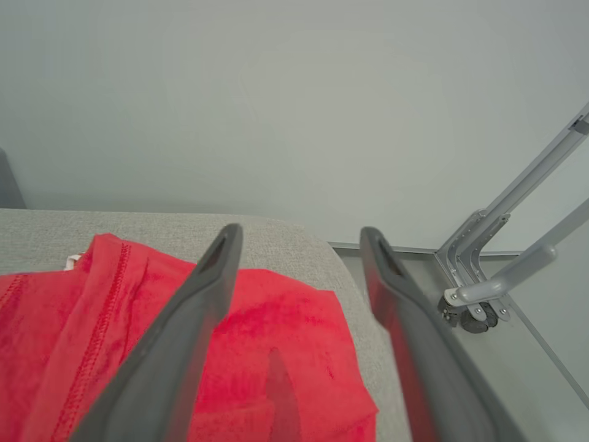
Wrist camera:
farther from camera: the point at 496,148 than the point at 389,277?
Options: Yes | No
Yes
Order the point at 8,262 and the point at 212,180 by distance to the camera: which is closest?
Options: the point at 8,262 | the point at 212,180
the point at 8,262
Of the two, the point at 34,73 and the point at 581,73, which one is farther back?
Options: the point at 581,73 | the point at 34,73
the point at 581,73
I want to know how far the point at 212,180 is from the point at 496,148.
Options: 124.9 cm | 59.7 cm | 546.0 cm | 261.1 cm
59.7 cm
Camera-to-point at 170,65 range?
Options: 10.6 cm | 38.4 cm | 73.0 cm | 20.2 cm
38.4 cm
what is distance between the point at 389,277 and the point at 8,262
Options: 51.6 cm | 24.3 cm
24.3 cm
How far apart are the point at 581,73 and the point at 170,65 in real space, point to point?
Options: 71.2 cm | 130.8 cm | 38.7 cm
71.2 cm
